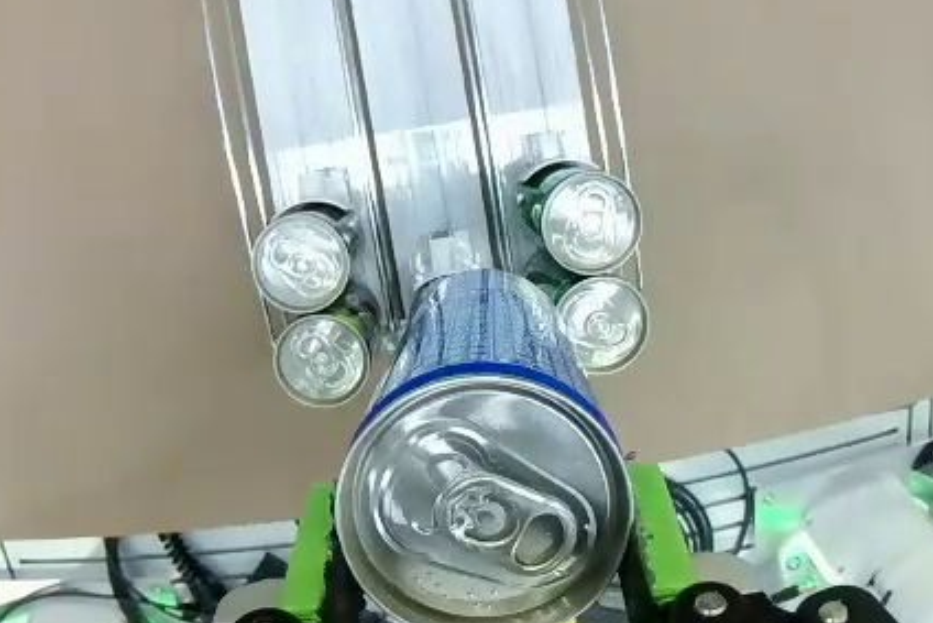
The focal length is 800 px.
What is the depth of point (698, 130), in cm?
52.1
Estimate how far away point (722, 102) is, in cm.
51.8
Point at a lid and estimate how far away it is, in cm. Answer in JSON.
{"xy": [601, 313], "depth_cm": 39.8}
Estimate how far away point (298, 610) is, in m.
0.110
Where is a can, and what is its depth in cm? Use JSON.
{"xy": [584, 214], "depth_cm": 38.9}
